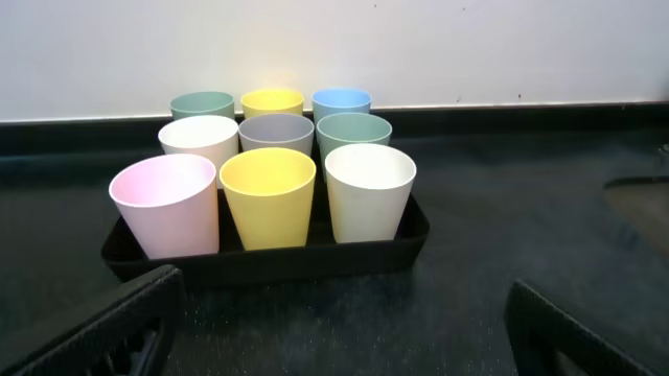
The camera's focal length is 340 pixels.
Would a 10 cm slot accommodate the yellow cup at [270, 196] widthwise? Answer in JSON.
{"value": true}
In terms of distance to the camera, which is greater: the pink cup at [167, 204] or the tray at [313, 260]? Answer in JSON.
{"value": "tray"}
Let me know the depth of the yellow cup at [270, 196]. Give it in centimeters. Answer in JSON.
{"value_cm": 25.5}
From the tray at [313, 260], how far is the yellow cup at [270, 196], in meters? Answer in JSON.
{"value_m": 0.071}
